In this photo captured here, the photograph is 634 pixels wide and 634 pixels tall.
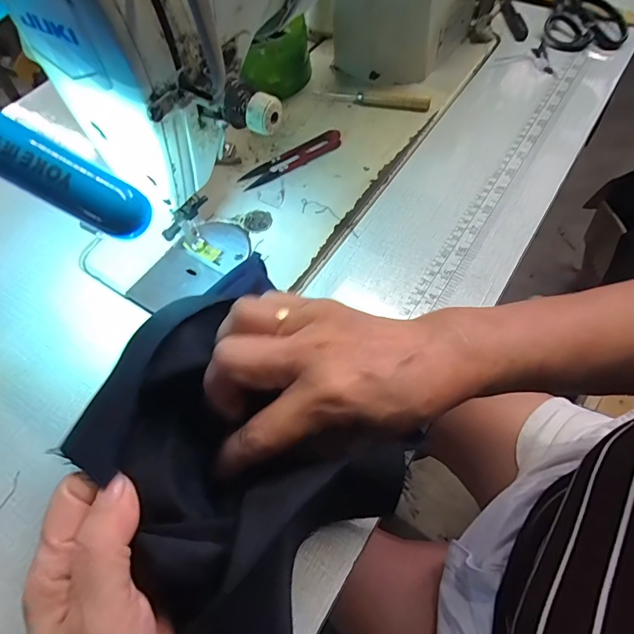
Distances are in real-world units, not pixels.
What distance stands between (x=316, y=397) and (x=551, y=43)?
0.50 meters

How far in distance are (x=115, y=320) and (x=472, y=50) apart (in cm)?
46.1

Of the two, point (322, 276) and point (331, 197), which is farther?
point (331, 197)

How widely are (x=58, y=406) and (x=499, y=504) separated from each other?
40.6 centimetres

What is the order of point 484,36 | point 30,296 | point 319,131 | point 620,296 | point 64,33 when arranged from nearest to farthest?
point 64,33 < point 620,296 < point 30,296 < point 319,131 < point 484,36

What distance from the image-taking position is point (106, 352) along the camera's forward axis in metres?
0.31

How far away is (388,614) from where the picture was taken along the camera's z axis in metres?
0.41

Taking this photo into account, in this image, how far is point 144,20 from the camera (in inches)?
7.09

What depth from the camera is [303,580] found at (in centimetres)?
22.8

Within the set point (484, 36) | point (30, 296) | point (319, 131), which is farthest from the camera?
point (484, 36)

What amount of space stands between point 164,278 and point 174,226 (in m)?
0.04

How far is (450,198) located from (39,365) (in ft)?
1.13

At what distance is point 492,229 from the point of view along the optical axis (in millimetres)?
343

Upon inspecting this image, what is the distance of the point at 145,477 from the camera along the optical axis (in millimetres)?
189

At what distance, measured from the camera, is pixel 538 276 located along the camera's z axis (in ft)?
3.97

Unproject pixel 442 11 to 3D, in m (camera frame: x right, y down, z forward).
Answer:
(0.116, -0.283, 0.397)

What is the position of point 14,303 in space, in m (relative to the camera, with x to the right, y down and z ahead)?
(-0.235, -0.011, 0.332)

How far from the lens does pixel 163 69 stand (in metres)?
0.20

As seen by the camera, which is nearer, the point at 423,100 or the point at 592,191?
the point at 423,100

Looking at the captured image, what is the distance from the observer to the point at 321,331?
197 millimetres

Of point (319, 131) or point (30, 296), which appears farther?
point (319, 131)

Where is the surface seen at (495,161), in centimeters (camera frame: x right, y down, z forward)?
(15.7, -13.7, 37.8)

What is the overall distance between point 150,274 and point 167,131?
14.5 centimetres
